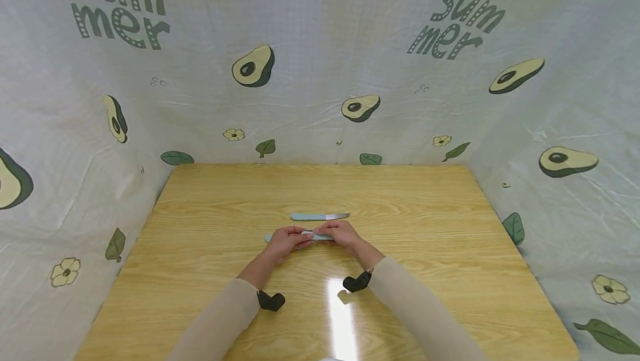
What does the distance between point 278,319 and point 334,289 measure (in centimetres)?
13.7

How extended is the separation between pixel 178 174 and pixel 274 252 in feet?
1.56

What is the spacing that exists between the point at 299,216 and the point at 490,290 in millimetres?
510

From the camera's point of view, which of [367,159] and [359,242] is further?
[367,159]

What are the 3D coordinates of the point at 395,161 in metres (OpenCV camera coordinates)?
(0.260, -0.073, 0.824)

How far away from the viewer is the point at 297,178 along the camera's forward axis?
784 mm

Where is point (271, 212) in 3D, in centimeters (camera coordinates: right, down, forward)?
(-13.9, 10.2, 70.1)

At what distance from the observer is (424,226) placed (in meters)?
0.69

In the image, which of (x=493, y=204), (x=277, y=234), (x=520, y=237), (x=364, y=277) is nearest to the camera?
(x=364, y=277)

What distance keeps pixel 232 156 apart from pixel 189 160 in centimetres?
14.2

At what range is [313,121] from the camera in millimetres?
657

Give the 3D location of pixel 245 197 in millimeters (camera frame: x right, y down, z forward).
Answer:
(-223, 58, 733)

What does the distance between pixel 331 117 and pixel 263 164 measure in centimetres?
30.7

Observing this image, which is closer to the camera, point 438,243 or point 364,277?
point 364,277

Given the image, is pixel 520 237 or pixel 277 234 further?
pixel 520 237

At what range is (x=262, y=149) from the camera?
2.488 ft

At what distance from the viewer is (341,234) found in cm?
55.3

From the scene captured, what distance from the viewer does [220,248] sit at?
61.9 centimetres

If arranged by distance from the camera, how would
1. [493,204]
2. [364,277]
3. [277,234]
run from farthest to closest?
[493,204], [277,234], [364,277]

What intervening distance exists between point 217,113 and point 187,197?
11.48 inches

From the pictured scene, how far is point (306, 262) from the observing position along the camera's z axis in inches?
23.73

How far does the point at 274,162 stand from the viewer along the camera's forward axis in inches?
32.41

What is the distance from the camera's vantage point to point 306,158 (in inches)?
31.66
